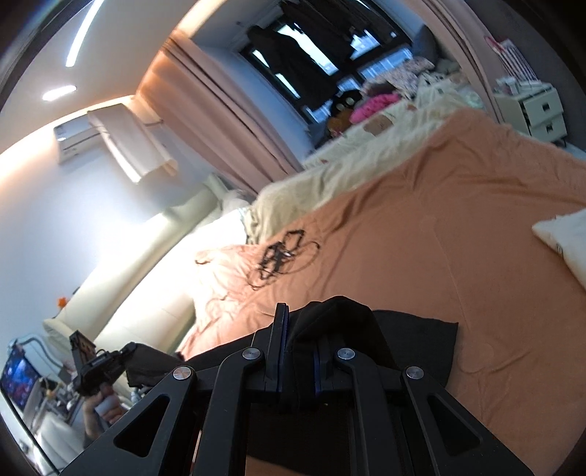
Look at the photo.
Report the depth value at the spot at pixel (158,278). Roughly is fine. Answer: 117 centimetres.
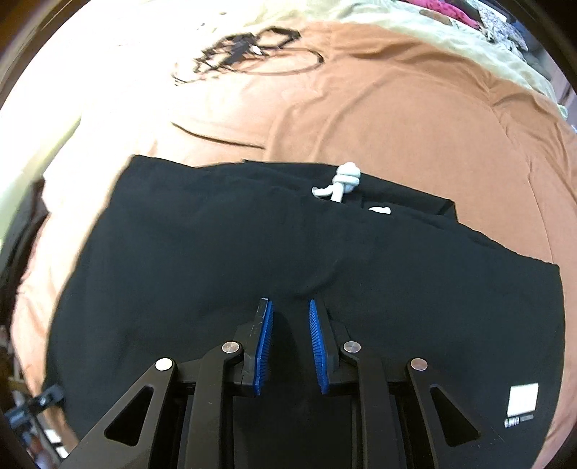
Report the depth value at the spot at pixel (168,113). Roughly is fine. Answer: 30 centimetres.
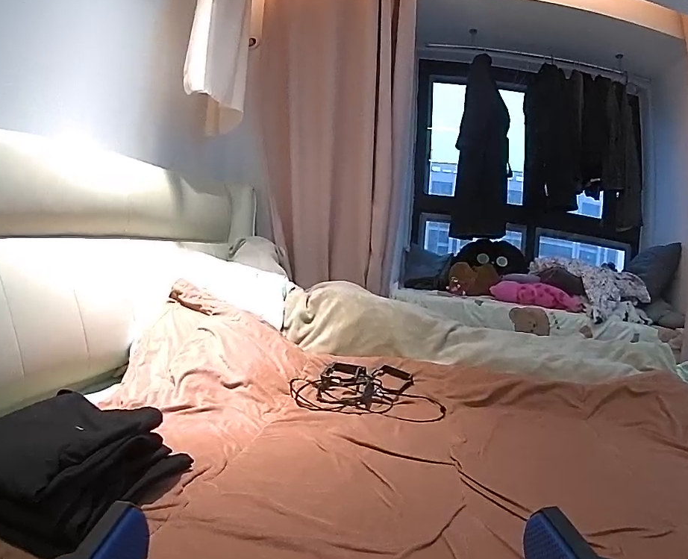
Report the depth value at the spot at pixel (646,325). Roughly is fine. Answer: 198 centimetres.
